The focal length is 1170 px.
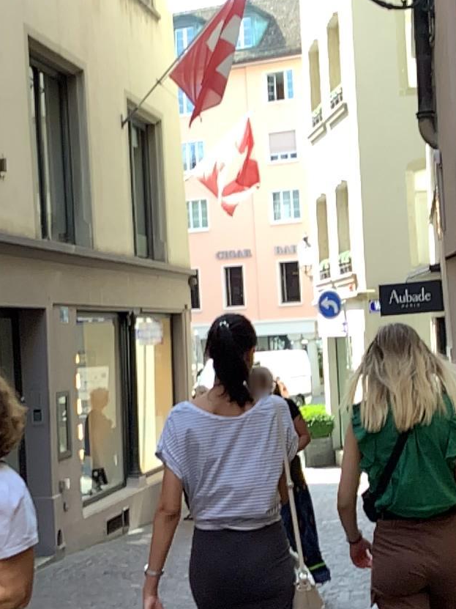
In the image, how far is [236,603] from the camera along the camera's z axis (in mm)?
3734

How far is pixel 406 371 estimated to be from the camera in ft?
12.2

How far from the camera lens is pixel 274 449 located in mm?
3731

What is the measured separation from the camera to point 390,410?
12.2ft
